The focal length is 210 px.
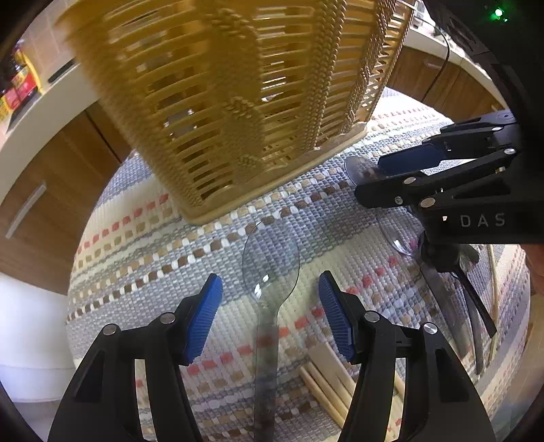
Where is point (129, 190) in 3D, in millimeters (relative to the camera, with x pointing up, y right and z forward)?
(30, -124, 149)

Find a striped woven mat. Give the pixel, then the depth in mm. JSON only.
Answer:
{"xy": [153, 258], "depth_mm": 129}

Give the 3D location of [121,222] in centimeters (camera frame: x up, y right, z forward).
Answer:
(0.3, -12.3, 13.9)

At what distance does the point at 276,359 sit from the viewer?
0.107 metres

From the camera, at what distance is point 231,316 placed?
0.116 meters

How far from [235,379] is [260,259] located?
80 millimetres

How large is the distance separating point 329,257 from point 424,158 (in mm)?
103

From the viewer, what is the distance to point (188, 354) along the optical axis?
2.52 inches

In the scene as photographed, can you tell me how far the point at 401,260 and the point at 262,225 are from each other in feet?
0.340

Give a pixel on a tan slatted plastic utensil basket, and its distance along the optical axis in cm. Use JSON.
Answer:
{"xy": [235, 112], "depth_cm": 7.7}

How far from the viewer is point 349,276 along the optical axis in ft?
0.411

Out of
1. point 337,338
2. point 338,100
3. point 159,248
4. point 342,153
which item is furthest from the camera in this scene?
point 342,153

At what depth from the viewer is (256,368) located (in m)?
0.104

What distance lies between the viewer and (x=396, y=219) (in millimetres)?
141

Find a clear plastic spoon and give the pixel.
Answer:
[270,269]

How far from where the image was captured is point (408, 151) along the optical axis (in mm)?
124

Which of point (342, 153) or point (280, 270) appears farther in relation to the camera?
point (342, 153)

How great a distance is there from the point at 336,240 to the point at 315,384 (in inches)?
3.78

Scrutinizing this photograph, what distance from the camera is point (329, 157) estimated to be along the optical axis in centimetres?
15.7

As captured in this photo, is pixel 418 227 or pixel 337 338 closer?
pixel 337 338
